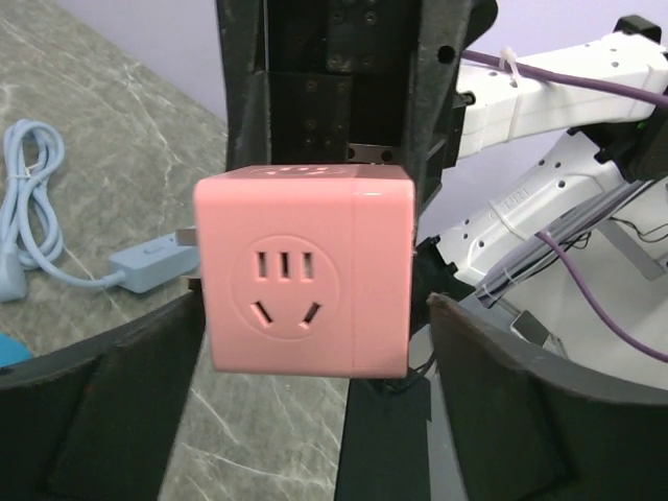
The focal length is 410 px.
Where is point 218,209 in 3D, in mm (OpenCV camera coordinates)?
(-30, -12, 108)

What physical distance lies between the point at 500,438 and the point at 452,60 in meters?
0.141

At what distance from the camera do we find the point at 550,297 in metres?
0.923

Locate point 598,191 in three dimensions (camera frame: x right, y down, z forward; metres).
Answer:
(0.269, -0.062, 0.409)

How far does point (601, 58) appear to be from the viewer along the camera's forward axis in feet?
1.066

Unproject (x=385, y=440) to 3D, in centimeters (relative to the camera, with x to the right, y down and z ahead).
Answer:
(5.9, 20.9, 45.2)

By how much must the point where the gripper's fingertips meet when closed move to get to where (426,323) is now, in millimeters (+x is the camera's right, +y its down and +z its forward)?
(128, 73, 381)

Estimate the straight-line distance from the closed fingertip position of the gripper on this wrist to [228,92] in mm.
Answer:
89

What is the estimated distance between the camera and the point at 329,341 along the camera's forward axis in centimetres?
11.4

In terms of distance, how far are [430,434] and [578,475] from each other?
48.4 centimetres

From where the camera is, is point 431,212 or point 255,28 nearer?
point 255,28

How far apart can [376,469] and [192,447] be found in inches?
7.61

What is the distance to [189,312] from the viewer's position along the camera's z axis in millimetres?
133

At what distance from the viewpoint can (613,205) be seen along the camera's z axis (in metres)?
0.637

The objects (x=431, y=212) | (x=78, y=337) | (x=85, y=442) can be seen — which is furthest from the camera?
(x=431, y=212)

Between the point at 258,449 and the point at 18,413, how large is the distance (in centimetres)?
33.6

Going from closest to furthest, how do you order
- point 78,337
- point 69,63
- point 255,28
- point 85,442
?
point 85,442, point 255,28, point 78,337, point 69,63

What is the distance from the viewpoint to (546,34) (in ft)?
1.910

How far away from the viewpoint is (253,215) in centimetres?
10.7

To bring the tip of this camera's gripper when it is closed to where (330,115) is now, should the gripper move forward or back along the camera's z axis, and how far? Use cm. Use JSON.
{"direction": "forward", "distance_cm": 5.2}

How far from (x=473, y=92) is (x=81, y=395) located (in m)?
0.315

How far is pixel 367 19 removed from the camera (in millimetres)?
181

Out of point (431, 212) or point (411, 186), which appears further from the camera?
point (431, 212)

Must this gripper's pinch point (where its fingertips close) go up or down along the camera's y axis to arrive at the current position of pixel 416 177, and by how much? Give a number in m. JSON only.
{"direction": "up", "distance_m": 0.045}

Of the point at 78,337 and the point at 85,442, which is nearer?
the point at 85,442

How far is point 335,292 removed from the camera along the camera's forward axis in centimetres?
11.0

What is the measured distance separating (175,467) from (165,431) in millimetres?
241
